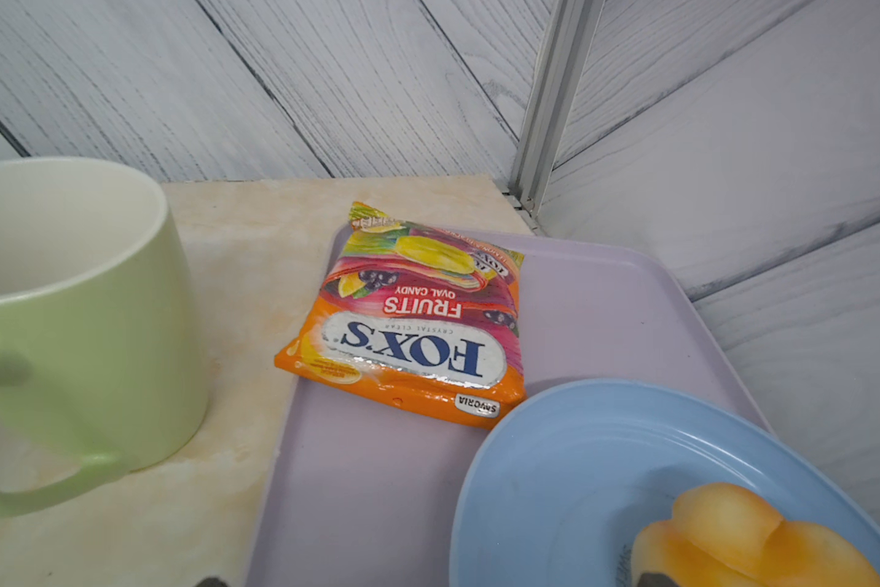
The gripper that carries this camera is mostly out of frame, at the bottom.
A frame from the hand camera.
Where do I need to move, side to side and up and down, to be pointing at the green mug at pixel (x=38, y=311)? No need to be exact. -> The sideways and vertical offset from the gripper's axis to the green mug at pixel (x=38, y=311) is 11 cm to the left and 5 cm up.
